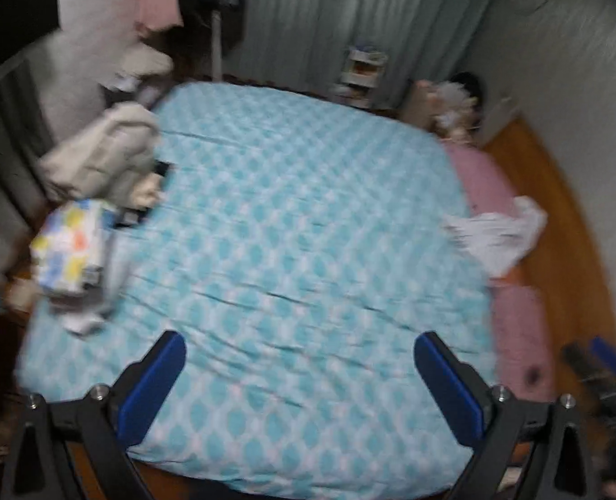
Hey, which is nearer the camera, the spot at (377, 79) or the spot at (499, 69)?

spot at (499, 69)

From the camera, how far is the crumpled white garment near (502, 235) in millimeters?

1011

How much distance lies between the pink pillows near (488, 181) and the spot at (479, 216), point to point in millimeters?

302

